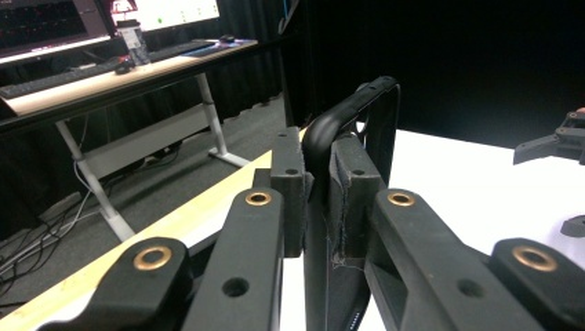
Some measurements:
**Question:** Give the depth of the spot at <389, 71> relative to the camera. Answer in centimeters. Leave out the unit.
**Answer:** 130.2

**Question:** In this picture, how far from the camera is the spot at <318, 31> in centimeters? Leave out the unit.
**Answer:** 147.4

**Question:** What's the distance between the spot at <254, 37> and the spot at <439, 99> in centimeters? Leave out the unit.
**Answer:** 176.1

**Question:** How far is the spot at <254, 37> from me, looking through this camera in centimeters? Leave out the unit.
**Answer:** 245.0

**Question:** Could you estimate how far the spot at <53, 101> is from the camera in centimeters? Leave out the unit.
**Answer:** 96.4

